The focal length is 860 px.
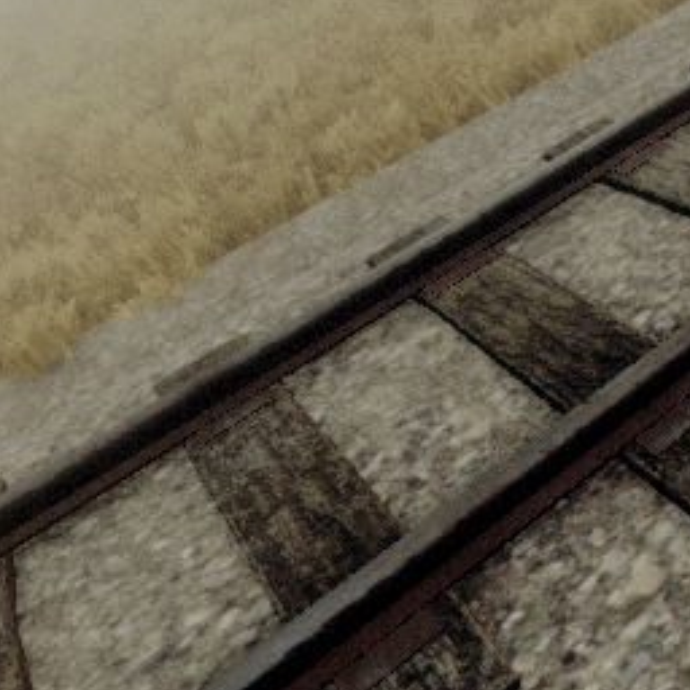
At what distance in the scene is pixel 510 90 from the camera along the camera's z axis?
23.1ft

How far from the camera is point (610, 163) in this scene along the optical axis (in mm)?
4415

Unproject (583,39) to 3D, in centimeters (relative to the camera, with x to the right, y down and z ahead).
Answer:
(203, -262, 686)

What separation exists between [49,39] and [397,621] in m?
14.4

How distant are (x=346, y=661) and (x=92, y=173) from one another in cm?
664

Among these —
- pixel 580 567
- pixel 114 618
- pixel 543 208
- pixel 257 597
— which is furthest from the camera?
pixel 543 208

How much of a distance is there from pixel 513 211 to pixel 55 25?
44.1ft

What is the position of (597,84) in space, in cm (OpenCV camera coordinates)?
(180, -187, 578)

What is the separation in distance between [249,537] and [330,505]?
32 centimetres

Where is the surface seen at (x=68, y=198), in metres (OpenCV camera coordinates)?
(-2.55, -1.48, 8.78)

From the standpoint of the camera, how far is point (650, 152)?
4369 mm

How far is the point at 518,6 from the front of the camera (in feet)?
28.0

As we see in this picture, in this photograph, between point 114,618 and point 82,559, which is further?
point 82,559

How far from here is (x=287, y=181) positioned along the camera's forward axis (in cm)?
667

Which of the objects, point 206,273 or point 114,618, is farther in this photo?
point 206,273

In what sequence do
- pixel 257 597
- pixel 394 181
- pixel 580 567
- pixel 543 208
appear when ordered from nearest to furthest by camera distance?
pixel 580 567
pixel 257 597
pixel 543 208
pixel 394 181

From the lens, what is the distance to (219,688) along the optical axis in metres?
2.73

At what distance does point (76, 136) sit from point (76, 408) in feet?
16.9

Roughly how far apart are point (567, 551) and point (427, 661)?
21.7 inches

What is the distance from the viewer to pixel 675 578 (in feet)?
8.47

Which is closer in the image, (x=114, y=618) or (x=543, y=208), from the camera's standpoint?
(x=114, y=618)

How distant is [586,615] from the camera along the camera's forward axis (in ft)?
8.62

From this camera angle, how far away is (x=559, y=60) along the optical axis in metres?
6.50
